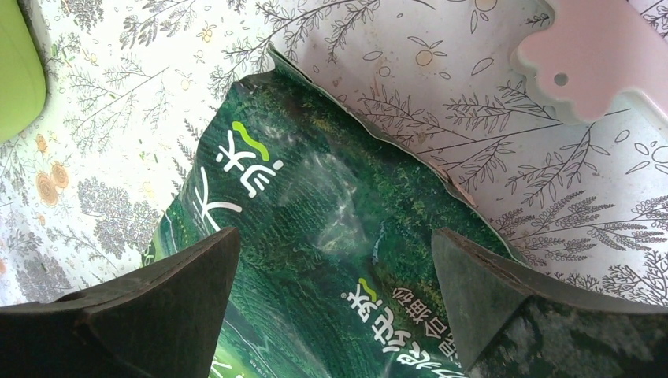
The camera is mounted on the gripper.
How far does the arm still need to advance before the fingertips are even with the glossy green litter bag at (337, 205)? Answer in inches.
Roughly 0.9 inches.
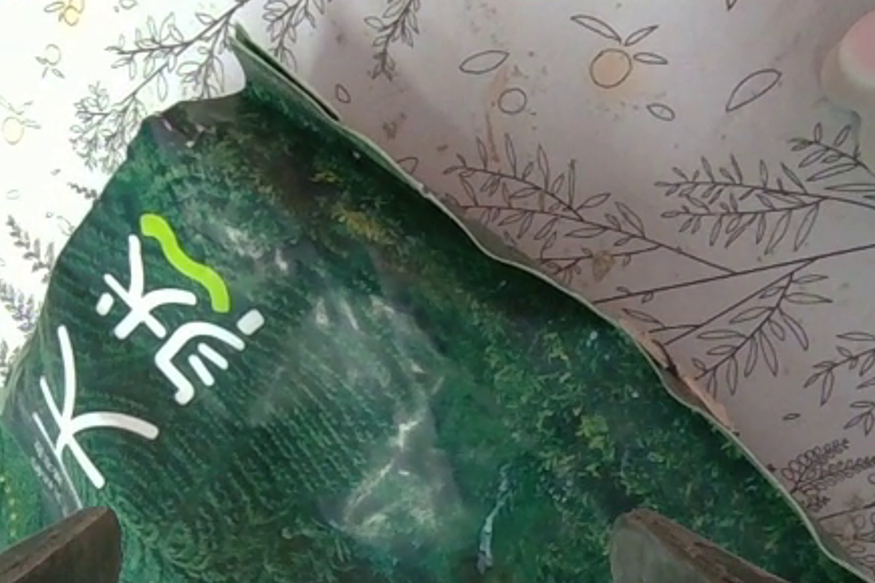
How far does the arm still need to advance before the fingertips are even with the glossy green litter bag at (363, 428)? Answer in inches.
Roughly 1.3 inches.
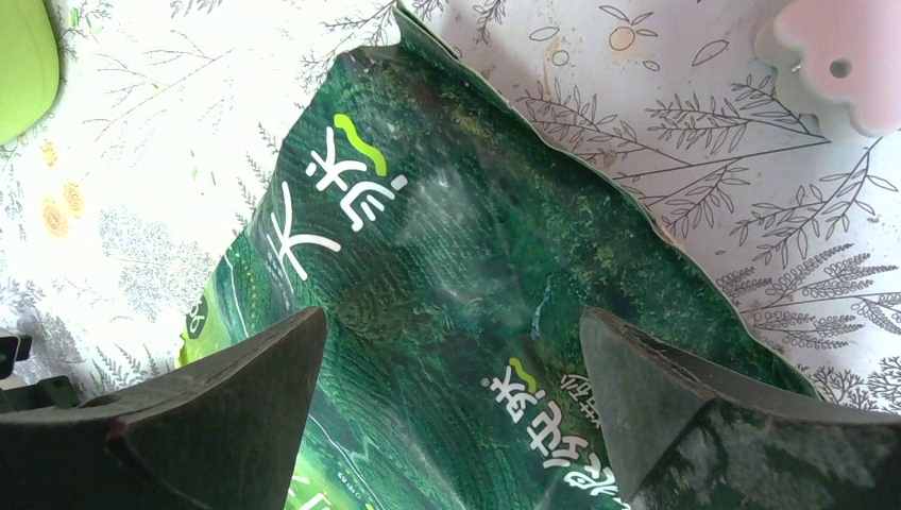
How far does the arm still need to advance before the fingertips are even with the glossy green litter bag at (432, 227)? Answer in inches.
Roughly 1.1 inches.
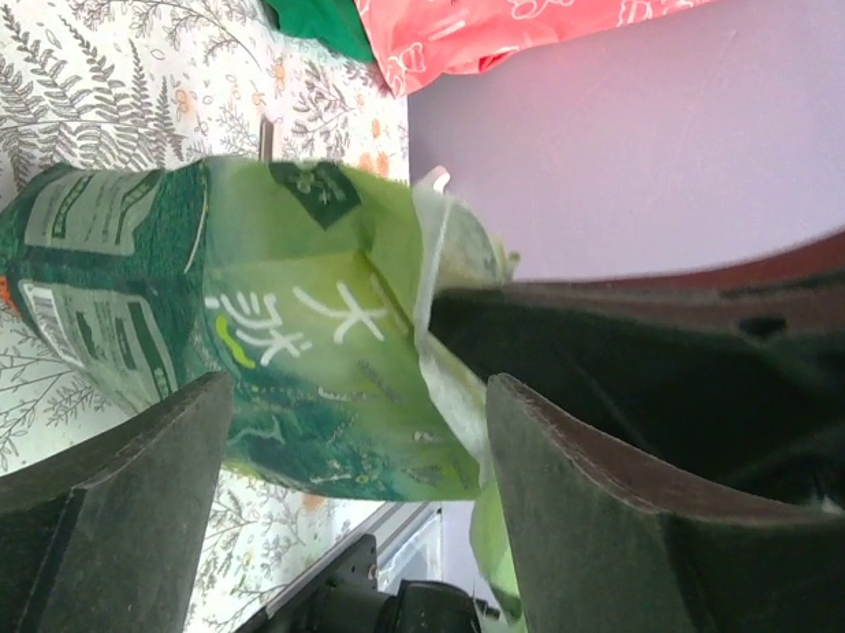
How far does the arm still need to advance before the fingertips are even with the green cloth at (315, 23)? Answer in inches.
Roughly 15.5 inches.
